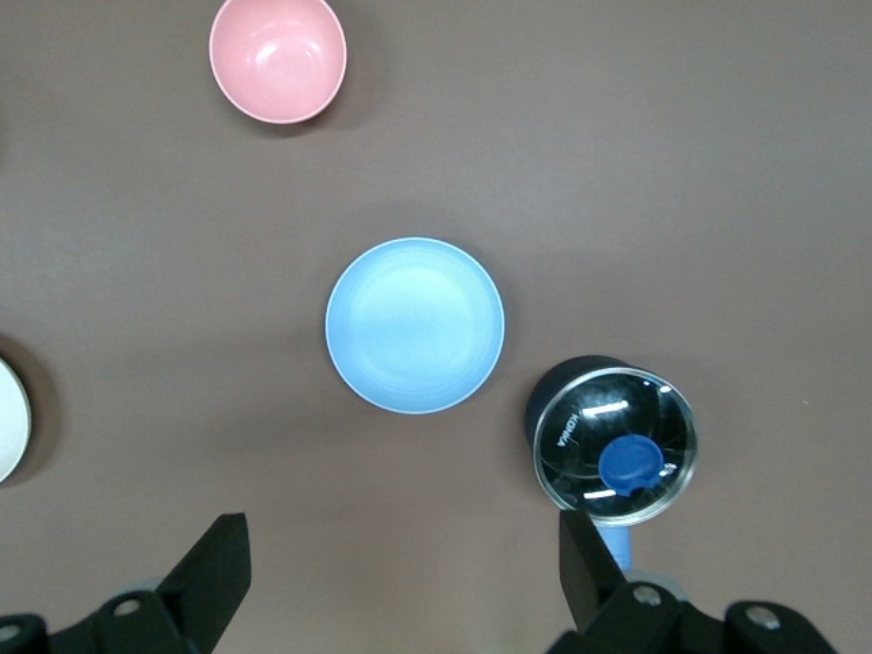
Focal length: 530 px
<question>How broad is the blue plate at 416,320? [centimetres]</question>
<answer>20.0cm</answer>
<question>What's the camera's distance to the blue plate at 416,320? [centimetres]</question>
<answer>60.9cm</answer>
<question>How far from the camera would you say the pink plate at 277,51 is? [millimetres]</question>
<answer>559mm</answer>
